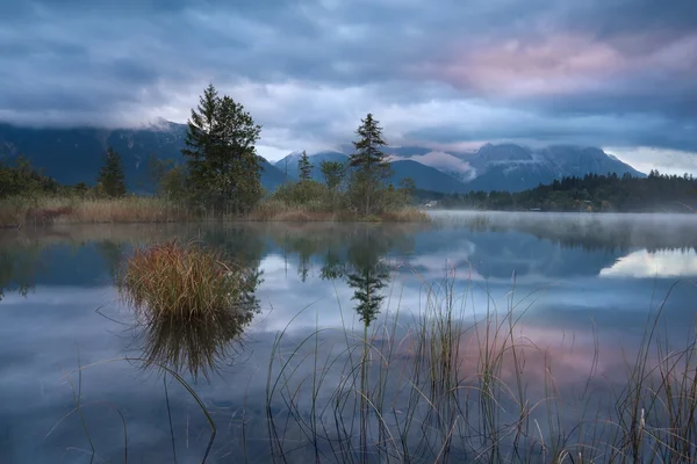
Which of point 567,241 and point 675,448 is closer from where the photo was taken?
point 675,448

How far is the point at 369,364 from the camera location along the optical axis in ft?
13.2

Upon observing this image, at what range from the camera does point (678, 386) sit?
368cm

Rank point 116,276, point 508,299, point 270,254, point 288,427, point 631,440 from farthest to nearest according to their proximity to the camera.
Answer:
point 270,254
point 116,276
point 508,299
point 288,427
point 631,440

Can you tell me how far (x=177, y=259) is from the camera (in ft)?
19.6

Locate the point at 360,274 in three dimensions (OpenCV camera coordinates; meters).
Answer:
(0.26, 0.92, 9.76)

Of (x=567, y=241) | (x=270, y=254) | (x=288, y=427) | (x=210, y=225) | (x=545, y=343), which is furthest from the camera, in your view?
(x=210, y=225)

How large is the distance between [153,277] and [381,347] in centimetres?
350

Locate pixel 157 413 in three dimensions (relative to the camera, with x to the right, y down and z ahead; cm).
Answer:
(-136, 130, 320)

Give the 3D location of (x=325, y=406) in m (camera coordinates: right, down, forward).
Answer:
(-0.17, 1.29, 3.32)

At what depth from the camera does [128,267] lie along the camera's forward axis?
7.93m

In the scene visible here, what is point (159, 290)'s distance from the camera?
579 cm

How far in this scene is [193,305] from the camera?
225 inches

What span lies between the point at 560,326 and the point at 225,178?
25.8m

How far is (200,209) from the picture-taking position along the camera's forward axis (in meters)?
29.5

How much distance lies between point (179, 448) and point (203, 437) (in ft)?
0.51

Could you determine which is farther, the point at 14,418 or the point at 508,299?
the point at 508,299

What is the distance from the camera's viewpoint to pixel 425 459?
104 inches

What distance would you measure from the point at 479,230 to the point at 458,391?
24500 millimetres

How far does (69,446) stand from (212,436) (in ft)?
2.82

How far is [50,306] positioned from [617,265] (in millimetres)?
12775

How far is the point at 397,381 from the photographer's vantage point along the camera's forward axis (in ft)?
12.4

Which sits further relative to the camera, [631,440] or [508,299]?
[508,299]
